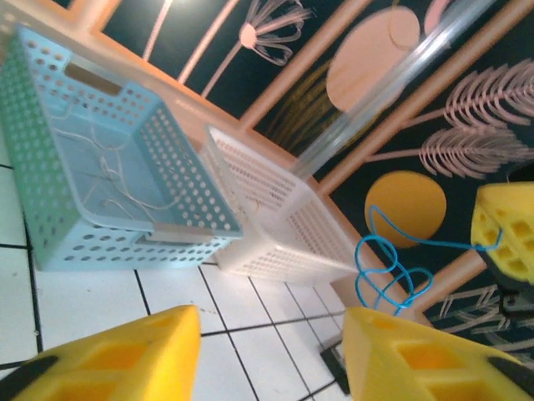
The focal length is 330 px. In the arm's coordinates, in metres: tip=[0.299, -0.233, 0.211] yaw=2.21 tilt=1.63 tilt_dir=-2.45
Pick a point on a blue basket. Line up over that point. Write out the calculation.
Blue basket: at (118, 190)
Where the gripper would land: below the image
Gap right in the image: about -0.089 m
Gap up in the image: about 0.319 m
Image right, in the arm's axes = (cos(yaw), sin(yaw)) = (cos(2.21), sin(2.21)) = (-0.597, 0.803)
Image up, in the arm's axes = (-sin(yaw), cos(yaw)) = (-0.803, -0.597)
Move = gap right * image right + gap up * image up = -0.089 * (-0.597, 0.803) + 0.319 * (-0.803, -0.597) = (-0.203, -0.262) m
New position = tip + move = (0.299, -0.233) + (-0.203, -0.262) = (0.096, -0.495) m
Length of the move = sqrt((-0.203)^2 + (-0.262)^2) = 0.331 m
Lined up to begin with (within 0.02 m)? 0.331 >= 0.02, so no
